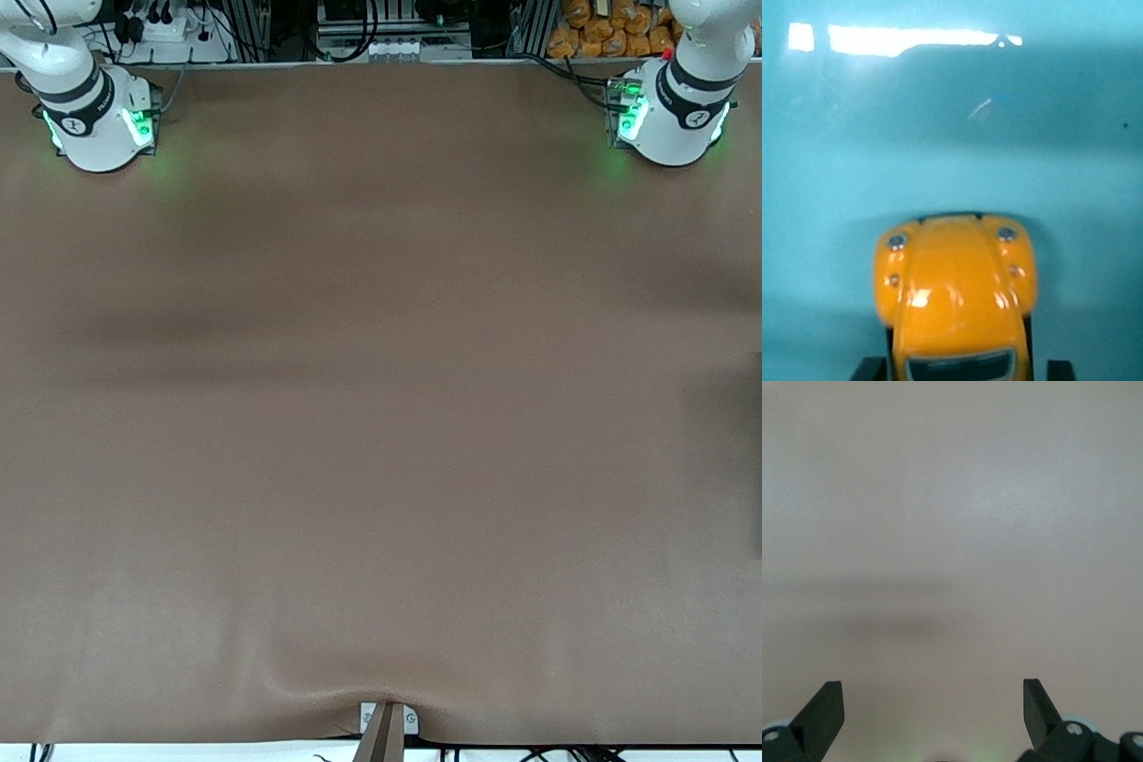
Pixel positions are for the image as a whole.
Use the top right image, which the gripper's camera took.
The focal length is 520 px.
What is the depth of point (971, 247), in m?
0.142
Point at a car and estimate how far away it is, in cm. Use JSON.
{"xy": [958, 367], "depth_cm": 13.6}
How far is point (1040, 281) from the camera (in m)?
0.175
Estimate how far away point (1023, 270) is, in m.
0.144
